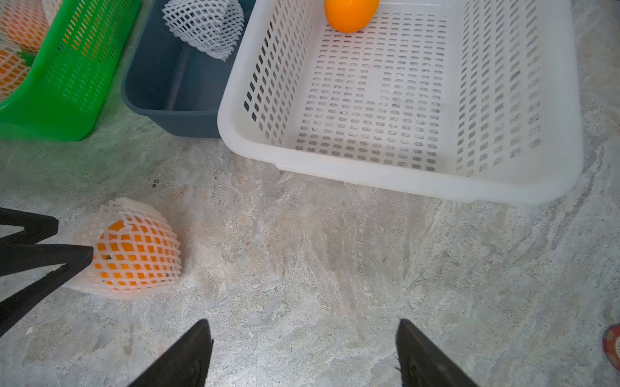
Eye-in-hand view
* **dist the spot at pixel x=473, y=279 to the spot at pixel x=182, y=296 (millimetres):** 320
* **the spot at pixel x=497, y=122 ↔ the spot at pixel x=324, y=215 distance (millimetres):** 186
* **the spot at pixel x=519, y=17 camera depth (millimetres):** 206
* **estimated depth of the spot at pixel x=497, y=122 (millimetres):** 202
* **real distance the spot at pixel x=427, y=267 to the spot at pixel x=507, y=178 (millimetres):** 105
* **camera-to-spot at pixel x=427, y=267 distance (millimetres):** 233
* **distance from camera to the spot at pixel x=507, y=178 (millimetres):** 179
